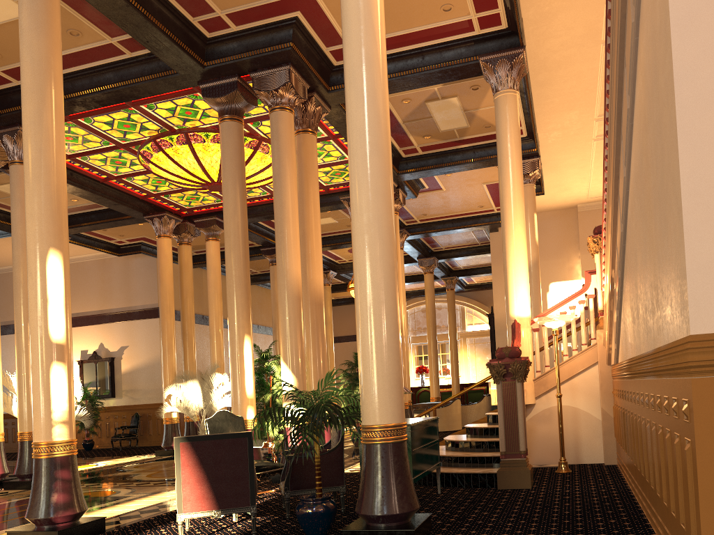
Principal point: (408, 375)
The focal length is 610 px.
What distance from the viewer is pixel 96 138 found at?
1110cm

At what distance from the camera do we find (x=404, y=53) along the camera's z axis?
353 inches

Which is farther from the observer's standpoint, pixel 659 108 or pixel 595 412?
pixel 595 412

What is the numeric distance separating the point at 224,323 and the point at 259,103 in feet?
43.8

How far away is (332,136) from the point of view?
1162cm

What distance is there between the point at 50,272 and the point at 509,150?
6072 mm

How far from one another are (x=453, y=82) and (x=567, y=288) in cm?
931

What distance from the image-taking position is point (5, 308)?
20.6 metres

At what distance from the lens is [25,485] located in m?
9.69

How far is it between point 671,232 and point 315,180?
7345 mm

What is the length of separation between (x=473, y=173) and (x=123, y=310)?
12022 millimetres

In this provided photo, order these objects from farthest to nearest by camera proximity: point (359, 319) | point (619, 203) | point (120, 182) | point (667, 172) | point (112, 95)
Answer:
1. point (120, 182)
2. point (112, 95)
3. point (619, 203)
4. point (359, 319)
5. point (667, 172)

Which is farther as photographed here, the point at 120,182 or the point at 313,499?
the point at 120,182

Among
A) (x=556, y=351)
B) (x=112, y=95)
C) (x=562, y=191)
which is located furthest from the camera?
(x=562, y=191)

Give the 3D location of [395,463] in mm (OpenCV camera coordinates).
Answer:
(-60, 679, 4661)

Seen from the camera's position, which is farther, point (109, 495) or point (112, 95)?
point (112, 95)

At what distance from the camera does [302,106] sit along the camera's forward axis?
943 cm

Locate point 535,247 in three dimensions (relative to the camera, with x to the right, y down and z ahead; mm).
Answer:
(2712, -2697, 12784)

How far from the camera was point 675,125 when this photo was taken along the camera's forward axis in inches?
115

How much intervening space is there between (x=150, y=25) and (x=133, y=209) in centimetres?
758

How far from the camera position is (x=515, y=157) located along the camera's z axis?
865 cm

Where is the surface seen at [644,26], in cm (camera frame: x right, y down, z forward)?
(143, -212, 368)

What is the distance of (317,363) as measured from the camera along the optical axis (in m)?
9.42
